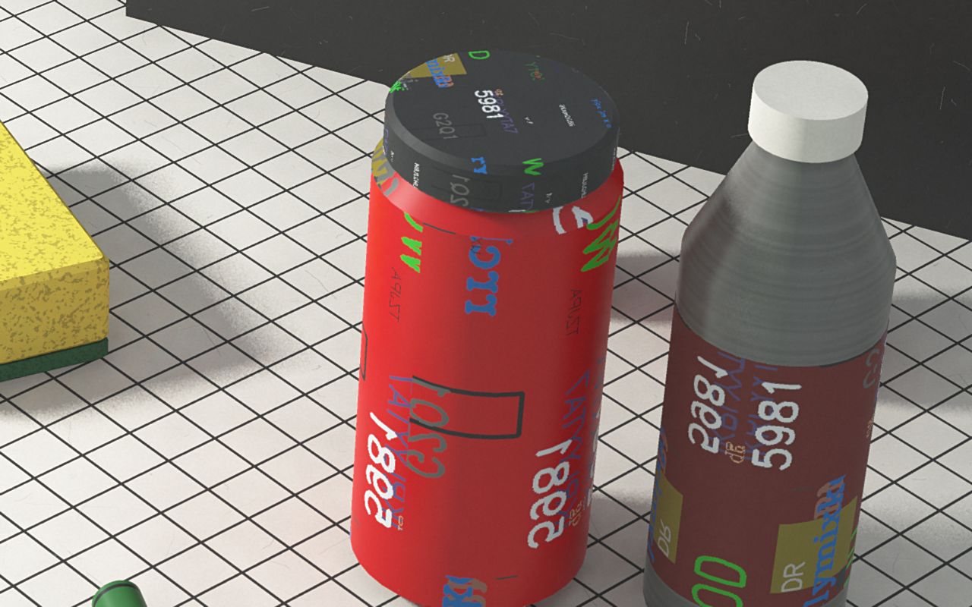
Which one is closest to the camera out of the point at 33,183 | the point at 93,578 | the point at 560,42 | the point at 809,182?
the point at 809,182

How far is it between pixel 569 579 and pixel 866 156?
237mm

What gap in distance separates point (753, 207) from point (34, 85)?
1.226 feet

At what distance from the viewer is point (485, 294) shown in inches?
39.91

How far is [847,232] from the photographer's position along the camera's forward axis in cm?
100.9

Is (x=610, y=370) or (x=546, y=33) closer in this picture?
(x=610, y=370)

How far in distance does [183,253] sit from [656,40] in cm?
17.4

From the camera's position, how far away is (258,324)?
3.919 feet

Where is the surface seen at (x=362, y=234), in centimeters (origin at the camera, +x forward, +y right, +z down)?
(124.1, -4.0, -2.2)

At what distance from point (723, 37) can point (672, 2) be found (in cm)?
2.0

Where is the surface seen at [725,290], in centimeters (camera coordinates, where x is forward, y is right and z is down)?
(101.3, 6.3, -0.4)

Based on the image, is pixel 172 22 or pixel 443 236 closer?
pixel 443 236

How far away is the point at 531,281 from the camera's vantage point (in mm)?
1013

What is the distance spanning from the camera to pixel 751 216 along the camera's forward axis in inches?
39.71

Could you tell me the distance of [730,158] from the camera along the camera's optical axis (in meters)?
1.28

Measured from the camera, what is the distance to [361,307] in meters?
1.21

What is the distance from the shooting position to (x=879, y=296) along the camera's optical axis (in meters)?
1.02

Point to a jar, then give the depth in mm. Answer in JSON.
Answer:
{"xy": [484, 329], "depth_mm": 1020}
